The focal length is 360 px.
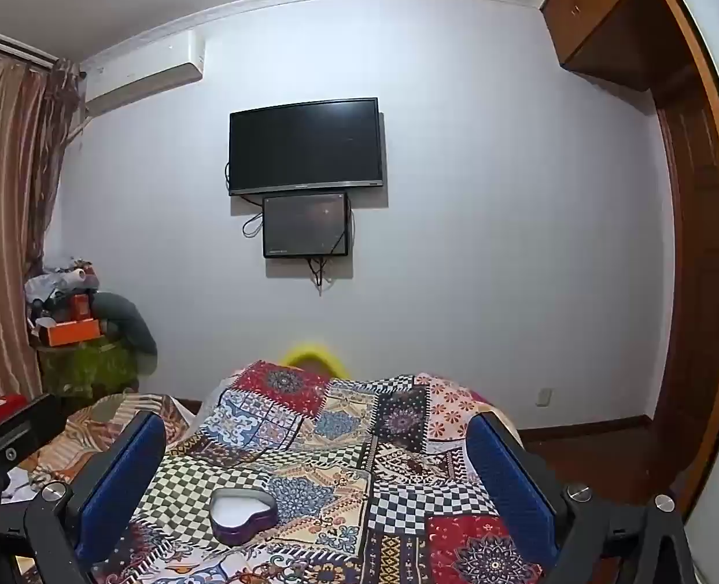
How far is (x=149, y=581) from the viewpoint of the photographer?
250mm

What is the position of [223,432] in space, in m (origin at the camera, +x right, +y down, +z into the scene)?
(-0.293, 0.309, 0.700)

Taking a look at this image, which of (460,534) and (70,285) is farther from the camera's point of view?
(70,285)

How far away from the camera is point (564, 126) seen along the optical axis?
59.11 inches

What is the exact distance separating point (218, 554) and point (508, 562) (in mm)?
379

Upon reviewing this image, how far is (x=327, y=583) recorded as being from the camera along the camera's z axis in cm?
28.7

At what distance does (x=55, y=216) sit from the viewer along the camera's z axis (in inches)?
66.23

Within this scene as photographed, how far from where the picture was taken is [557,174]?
5.028 ft

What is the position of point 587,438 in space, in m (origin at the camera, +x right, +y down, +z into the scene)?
(1.353, 0.799, 1.629)

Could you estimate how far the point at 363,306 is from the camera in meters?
1.667

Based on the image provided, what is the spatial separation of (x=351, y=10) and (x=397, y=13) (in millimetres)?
242

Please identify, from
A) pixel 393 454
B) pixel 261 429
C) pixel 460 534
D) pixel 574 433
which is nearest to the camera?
pixel 460 534

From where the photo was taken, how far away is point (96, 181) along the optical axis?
1683 mm

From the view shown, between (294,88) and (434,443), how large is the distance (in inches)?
65.62

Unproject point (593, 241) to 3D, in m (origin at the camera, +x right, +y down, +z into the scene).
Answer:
(1.217, -0.276, 1.550)

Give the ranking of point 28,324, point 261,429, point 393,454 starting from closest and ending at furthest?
point 393,454
point 261,429
point 28,324

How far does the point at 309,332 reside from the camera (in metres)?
1.695

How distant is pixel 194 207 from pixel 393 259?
1.035 meters

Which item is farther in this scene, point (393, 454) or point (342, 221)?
point (342, 221)

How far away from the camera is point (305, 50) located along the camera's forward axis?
154.8 cm

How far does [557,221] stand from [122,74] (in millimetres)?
2517

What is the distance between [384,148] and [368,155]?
0.111m

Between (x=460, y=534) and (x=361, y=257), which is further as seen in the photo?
(x=361, y=257)
